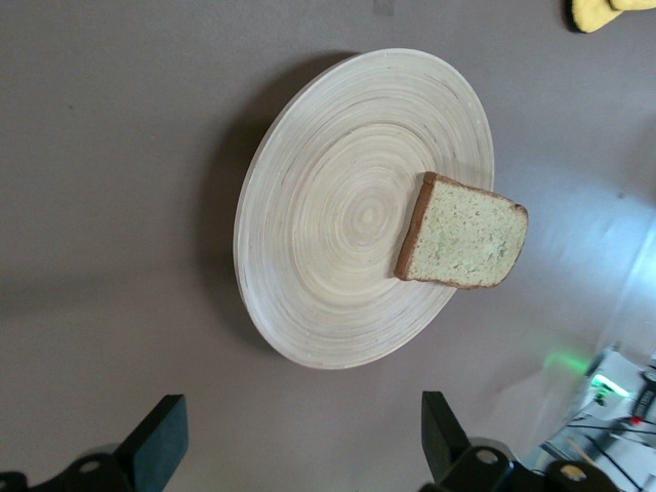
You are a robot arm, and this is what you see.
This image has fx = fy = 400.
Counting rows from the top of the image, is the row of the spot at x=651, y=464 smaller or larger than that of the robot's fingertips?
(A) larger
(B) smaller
A
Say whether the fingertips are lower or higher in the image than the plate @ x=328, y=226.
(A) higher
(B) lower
B
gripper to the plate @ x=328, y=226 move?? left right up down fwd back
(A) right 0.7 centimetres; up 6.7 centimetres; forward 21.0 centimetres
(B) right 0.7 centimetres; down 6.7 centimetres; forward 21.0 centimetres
A
